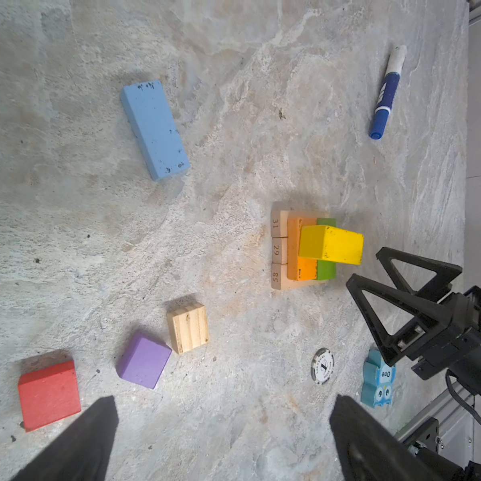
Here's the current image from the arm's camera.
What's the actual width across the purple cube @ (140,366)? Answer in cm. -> 3.1 cm
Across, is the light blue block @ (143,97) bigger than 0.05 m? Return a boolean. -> false
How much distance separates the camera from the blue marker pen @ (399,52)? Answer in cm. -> 36.7 cm
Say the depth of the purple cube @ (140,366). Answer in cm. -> 19.8 cm
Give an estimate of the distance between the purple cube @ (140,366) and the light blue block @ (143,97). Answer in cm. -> 18.1 cm
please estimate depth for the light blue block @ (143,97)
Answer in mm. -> 191 mm
